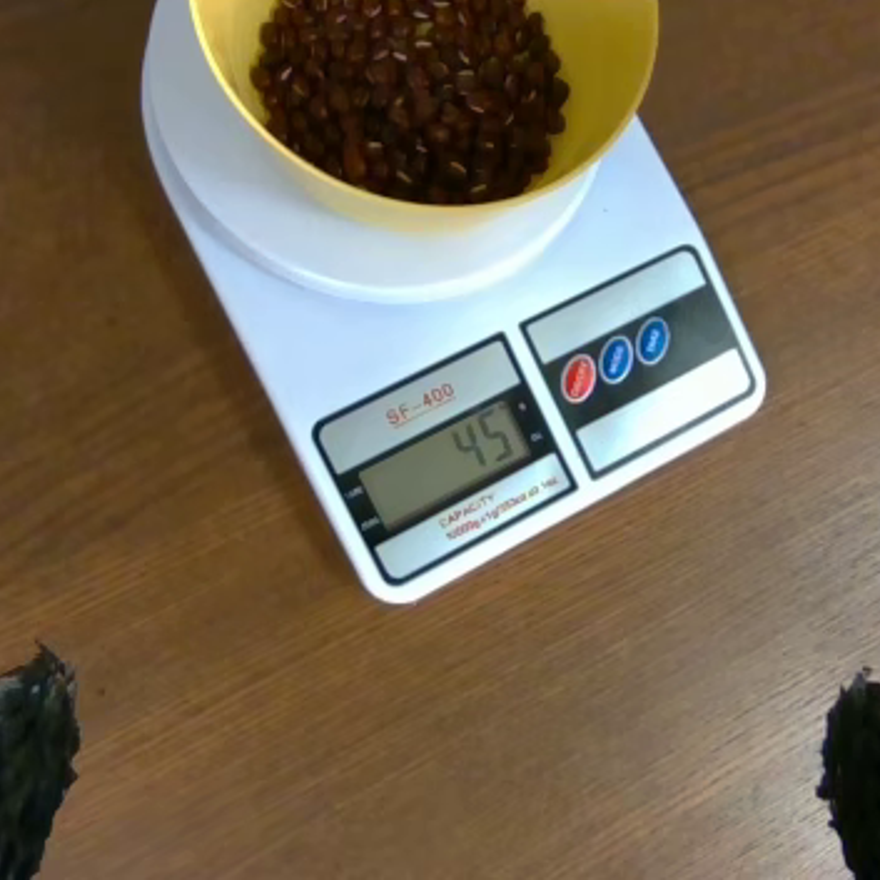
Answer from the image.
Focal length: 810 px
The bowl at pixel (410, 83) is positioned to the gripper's left.
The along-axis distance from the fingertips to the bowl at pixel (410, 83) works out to 18.4 cm.
